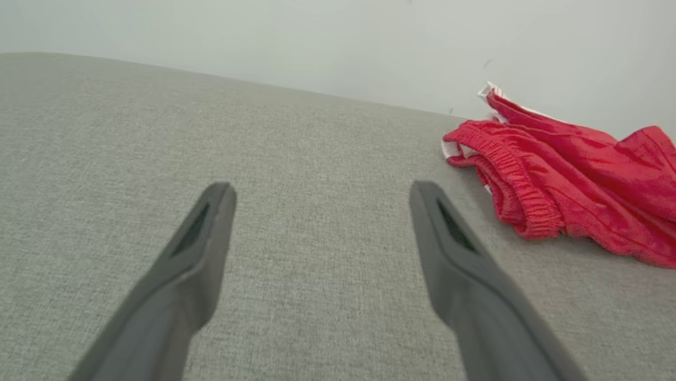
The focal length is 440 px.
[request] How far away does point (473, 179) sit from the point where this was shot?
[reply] 342 millimeters
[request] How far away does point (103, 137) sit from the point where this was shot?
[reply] 304 millimeters
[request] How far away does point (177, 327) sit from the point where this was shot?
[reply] 72 millimeters
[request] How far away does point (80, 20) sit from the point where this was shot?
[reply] 642 millimeters
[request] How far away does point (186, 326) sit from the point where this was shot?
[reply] 76 millimeters
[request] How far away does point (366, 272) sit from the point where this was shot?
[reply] 247 millimeters
